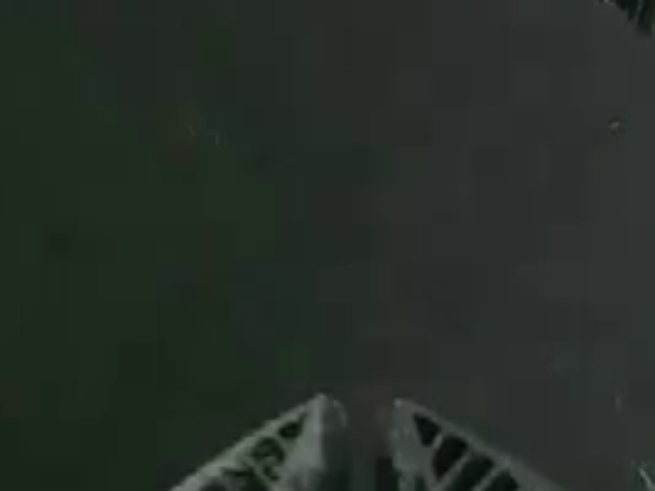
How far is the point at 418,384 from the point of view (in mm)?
306

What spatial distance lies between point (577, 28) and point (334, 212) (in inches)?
5.74

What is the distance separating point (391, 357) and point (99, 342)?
0.263 feet

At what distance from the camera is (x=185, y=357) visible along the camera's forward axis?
0.903 feet

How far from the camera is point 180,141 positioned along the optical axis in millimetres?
298

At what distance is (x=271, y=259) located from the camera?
298mm

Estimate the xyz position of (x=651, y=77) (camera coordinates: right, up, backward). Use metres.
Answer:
(0.122, 0.064, -0.414)

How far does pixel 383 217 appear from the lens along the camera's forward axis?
1.060ft

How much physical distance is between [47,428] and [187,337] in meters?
0.04

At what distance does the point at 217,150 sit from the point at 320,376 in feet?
0.22

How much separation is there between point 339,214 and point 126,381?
0.08m

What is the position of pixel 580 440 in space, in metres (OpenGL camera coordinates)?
(0.076, -0.059, -0.326)

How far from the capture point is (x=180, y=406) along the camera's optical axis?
268mm

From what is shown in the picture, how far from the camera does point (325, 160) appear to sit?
0.32 meters

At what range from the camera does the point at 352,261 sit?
31.1cm

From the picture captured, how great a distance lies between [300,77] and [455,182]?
5.8 centimetres

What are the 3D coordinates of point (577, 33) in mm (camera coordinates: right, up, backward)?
(92, 78, -404)

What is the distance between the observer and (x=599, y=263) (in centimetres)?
36.1
